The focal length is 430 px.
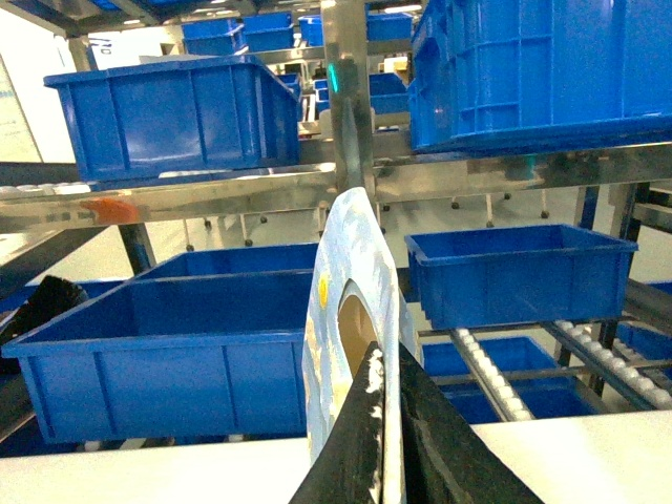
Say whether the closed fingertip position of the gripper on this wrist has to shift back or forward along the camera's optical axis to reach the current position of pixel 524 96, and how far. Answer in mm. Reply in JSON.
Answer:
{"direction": "forward", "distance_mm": 292}

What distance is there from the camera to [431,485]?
69mm

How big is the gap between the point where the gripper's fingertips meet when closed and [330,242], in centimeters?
5.8

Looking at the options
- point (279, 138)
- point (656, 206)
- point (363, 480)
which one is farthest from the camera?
point (656, 206)

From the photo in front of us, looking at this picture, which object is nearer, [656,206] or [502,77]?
[502,77]

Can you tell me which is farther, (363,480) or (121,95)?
(121,95)

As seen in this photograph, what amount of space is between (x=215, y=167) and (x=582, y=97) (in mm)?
544

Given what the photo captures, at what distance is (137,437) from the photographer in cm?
63.8

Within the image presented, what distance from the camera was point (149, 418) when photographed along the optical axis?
0.631 meters

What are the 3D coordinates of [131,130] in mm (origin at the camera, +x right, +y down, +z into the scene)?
(-354, -214, 700)

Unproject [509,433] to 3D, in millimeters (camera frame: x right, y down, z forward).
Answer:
(211, 224, 534)

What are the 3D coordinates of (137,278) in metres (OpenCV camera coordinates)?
(-0.484, 0.047, 0.980)

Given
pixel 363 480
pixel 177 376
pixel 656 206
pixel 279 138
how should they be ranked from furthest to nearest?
pixel 656 206, pixel 279 138, pixel 177 376, pixel 363 480

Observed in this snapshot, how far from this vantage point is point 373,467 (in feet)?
0.204

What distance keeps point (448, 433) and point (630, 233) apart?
1299 millimetres

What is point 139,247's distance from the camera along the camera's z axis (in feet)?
4.092

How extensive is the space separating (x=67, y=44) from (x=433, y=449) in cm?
130.6

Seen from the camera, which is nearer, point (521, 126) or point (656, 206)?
point (521, 126)

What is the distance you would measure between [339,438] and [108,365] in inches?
25.77

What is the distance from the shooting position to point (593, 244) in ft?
3.457

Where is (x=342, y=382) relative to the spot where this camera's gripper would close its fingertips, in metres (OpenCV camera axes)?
(-0.009, 0.018, 0.038)

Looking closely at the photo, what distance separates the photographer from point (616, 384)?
2.415 ft

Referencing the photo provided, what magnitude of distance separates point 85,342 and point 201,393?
178 mm

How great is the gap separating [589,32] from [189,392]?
0.650 metres

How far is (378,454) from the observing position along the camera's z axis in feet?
0.212

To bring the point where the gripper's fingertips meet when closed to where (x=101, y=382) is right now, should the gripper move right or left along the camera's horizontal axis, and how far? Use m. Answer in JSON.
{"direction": "left", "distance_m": 0.368}

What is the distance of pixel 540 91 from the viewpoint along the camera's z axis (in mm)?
391
